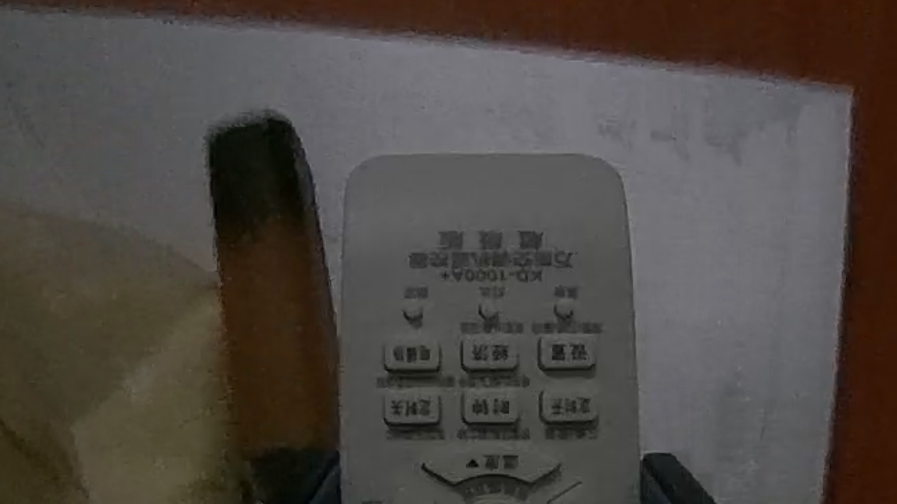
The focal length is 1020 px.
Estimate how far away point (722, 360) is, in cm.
24.4
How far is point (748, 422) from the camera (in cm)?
23.7
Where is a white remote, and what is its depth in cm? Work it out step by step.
Position in the image: (486, 274)
Edge pixels: (342, 454), (638, 449)
Span in pixels = sqrt((638 - 342)^2 + (454 - 449)^2) = 296 px
True span: about 3.8 cm
Depth = focal length * true span / span in pixels = 1020 * 3.8 / 296 = 13.1 cm
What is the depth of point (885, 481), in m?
0.259
